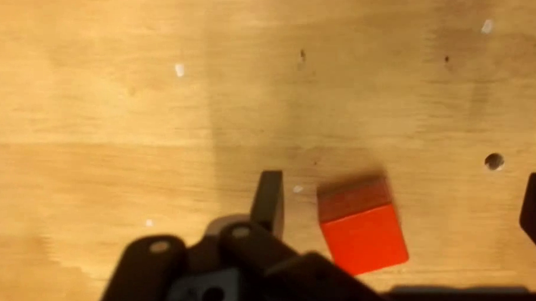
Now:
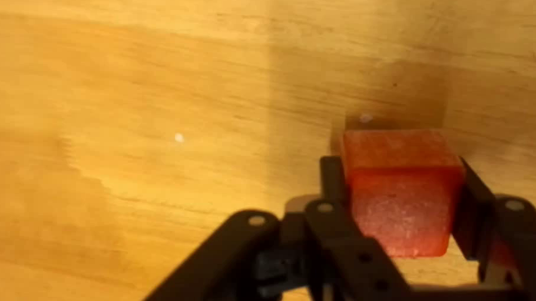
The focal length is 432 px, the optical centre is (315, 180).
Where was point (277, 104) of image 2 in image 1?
[228, 187]
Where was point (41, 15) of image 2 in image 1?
[22, 141]
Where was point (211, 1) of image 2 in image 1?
[168, 119]
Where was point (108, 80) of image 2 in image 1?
[84, 185]
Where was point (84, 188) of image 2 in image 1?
[64, 277]
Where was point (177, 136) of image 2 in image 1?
[148, 221]
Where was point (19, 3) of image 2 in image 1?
[1, 134]
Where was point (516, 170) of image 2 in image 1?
[411, 212]
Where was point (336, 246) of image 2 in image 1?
on the gripper
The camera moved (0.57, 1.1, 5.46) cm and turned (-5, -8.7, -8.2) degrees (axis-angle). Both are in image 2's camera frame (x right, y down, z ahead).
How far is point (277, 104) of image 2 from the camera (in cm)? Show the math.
Match in image 1: (228, 187)
Lens distortion: small
Corrected for the turn = (228, 187) rotated by (5, 8.7, 8.2) degrees = (297, 142)
Shift in y = 142 - 104 = 38 px
Pixels from centre = 142 - 180 = -38 px
Depth = (focal length * move down - pixels from centre * move ahead) / shift = (432 * 1.1 - (-38) * 5.46) / 38 = (475.2 - (-207.48)) / 38 = 682.68 / 38 = 18.0 cm
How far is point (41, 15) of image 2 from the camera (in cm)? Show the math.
Match in image 1: (22, 141)
Lens distortion: small
Corrected for the turn = (22, 141) rotated by (5, 8.7, 8.2) degrees = (116, 73)
Shift in x = 116 - 41 = 75 px
Pixels from centre = 116 - 315 = -199 px
Depth = (focal length * move right - pixels from centre * move ahead) / shift = (432 * 0.57 - (-199) * 5.46) / 75 = (246.24 - (-1086.54)) / 75 = 1332.78 / 75 = 17.8 cm
